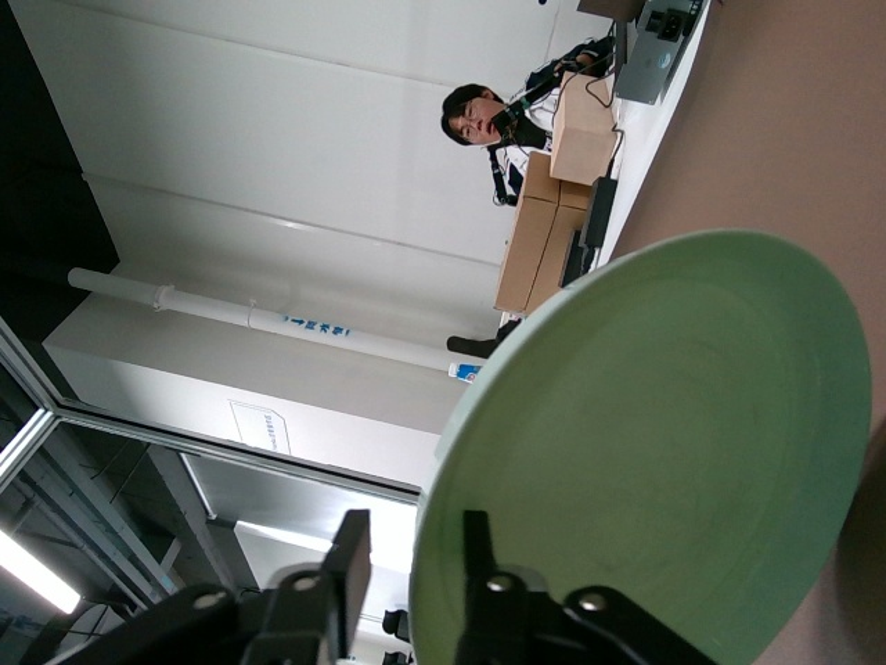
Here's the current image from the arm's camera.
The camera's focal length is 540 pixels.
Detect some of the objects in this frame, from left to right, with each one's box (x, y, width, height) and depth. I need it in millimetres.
white pipe: [68, 267, 414, 104], 3382 mm
cardboard box: [494, 152, 96, 161], 1038 mm
cardboard box: [550, 75, 67, 111], 961 mm
gray laptop: [615, 0, 87, 104], 628 mm

